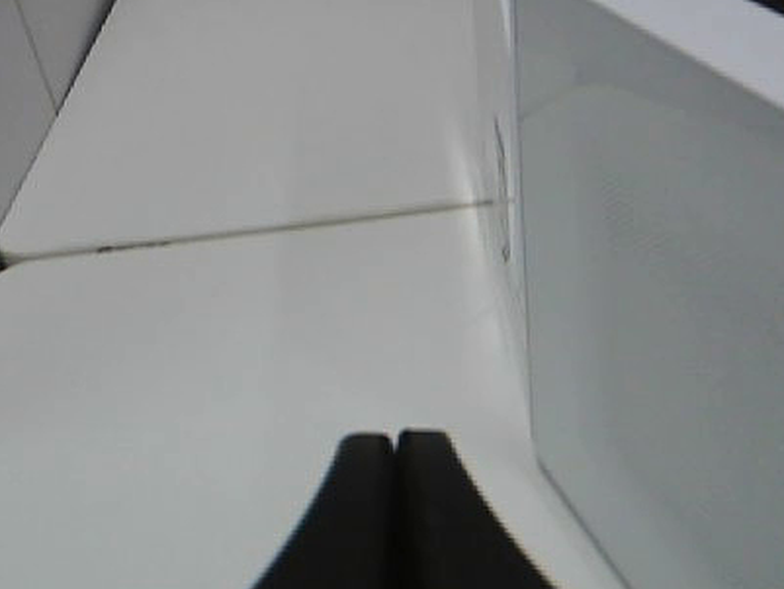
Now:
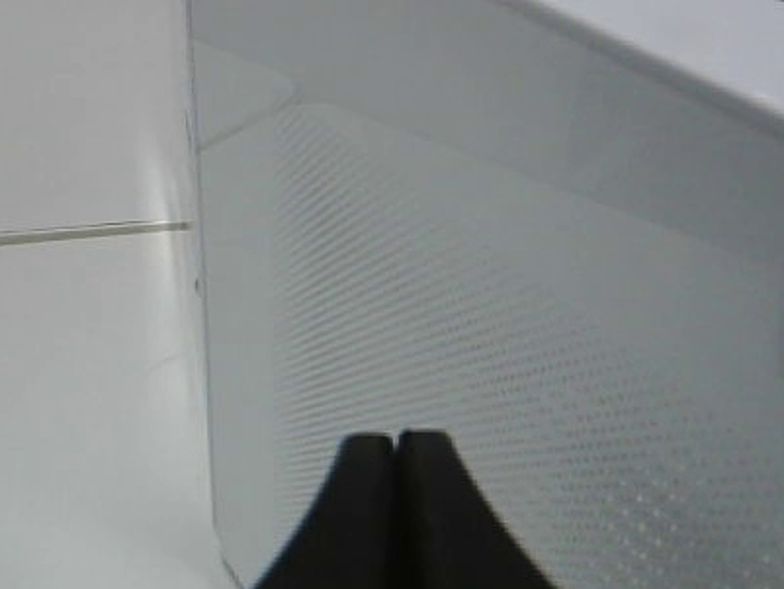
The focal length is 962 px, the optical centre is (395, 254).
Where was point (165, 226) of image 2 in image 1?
[472, 203]
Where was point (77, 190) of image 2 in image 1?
[402, 176]
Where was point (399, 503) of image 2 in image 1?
on the gripper
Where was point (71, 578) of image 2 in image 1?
hidden
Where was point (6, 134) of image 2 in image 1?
[344, 132]
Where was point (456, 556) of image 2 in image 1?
on the gripper
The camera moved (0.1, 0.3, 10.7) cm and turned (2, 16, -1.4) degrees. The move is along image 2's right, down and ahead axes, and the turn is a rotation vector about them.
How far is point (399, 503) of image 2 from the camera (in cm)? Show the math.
In image 1: it moves with the camera, so can't triangulate
Depth by eye ≈ 10.0 cm
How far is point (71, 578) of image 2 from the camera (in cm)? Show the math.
In image 1: hidden, so can't triangulate
Depth by eye ≈ 38.5 cm
